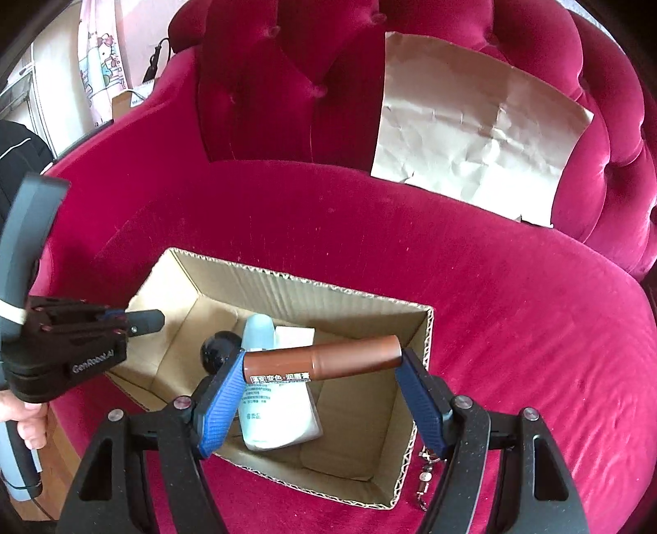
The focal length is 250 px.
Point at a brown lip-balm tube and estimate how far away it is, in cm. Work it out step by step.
Pixel: (322, 362)
Opposite edges: (320, 344), (325, 380)
Size in pixels = √((325 − 320)² + (380 − 344)²) = 36 px
Actual size ≈ 1.6 cm
Distance = focal length × actual size / size in pixels = 250 × 1.6 / 36 = 11.1 cm
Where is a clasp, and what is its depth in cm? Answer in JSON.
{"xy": [427, 473], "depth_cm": 13.9}
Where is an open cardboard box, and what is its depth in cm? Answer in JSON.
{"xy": [288, 288], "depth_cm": 17.2}
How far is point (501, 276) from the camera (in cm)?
23.4
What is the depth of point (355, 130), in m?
0.347
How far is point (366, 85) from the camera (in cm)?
29.0
